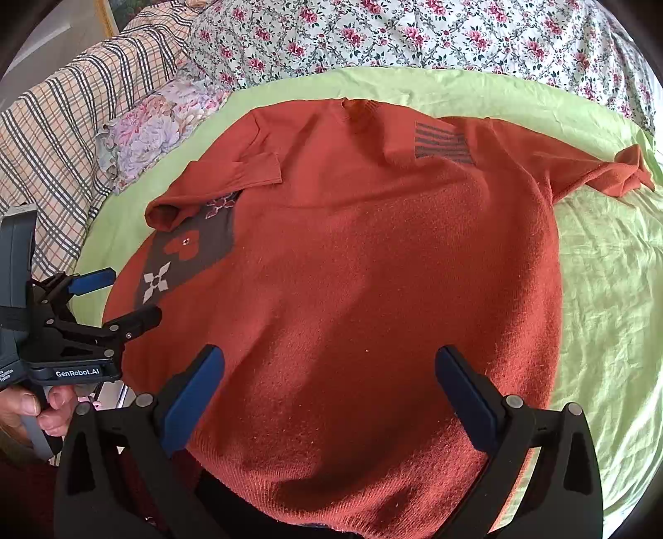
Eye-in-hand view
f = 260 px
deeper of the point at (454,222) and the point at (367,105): The point at (367,105)
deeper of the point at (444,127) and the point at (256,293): The point at (444,127)
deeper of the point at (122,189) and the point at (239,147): The point at (122,189)
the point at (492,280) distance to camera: 14.7 cm
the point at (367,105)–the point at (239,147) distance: 20.5 cm
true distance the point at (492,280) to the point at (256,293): 17.8 cm
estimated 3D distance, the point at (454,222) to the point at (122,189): 77.8 cm
